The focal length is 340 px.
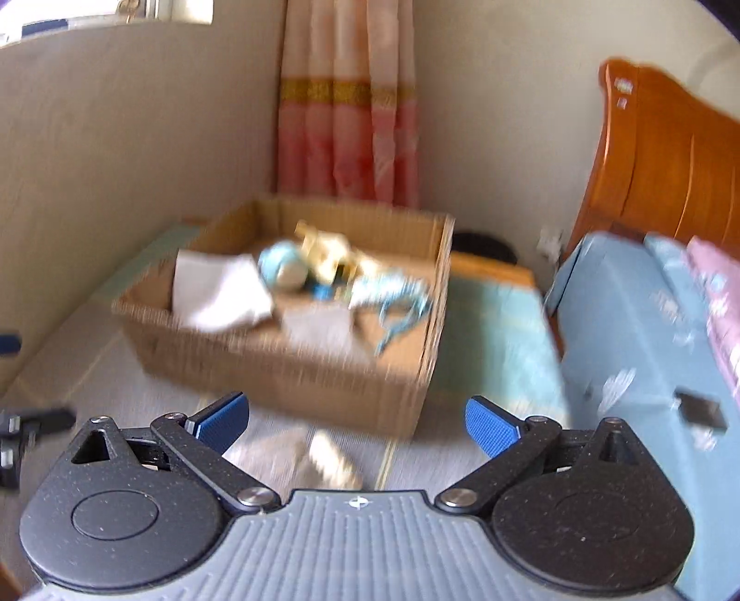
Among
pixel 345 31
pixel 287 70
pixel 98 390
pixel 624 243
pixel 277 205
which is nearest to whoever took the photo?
pixel 98 390

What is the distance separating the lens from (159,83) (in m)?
0.374

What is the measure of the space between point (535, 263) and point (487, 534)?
1366 millimetres

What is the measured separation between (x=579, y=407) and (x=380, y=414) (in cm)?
73.3

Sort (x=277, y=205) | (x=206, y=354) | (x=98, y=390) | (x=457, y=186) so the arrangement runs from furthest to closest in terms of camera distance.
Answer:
(x=457, y=186)
(x=277, y=205)
(x=98, y=390)
(x=206, y=354)

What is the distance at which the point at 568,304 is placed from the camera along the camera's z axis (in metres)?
0.929

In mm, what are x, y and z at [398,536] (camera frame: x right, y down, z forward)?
(6, 35, 47)

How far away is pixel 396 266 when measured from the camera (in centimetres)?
41.1

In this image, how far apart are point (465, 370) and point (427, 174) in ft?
3.284

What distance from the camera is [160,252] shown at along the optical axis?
1.446ft

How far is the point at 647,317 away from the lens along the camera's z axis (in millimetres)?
577

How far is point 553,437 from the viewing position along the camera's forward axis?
7.6cm

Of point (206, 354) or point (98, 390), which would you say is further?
point (98, 390)

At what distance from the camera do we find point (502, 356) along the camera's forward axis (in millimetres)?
317

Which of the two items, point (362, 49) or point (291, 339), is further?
point (362, 49)

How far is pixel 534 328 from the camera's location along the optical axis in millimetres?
354

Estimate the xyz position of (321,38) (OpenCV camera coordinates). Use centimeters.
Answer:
(-8.9, -64.9, 60.4)

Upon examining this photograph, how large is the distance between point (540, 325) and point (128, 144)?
60.2 cm

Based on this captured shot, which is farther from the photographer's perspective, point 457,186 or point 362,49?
point 457,186

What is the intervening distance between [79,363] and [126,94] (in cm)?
36.8

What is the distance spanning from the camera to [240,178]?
69.5 cm

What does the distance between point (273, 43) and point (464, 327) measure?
0.777m

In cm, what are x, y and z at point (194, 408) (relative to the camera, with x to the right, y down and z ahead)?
(-13.8, 7.6, 25.8)
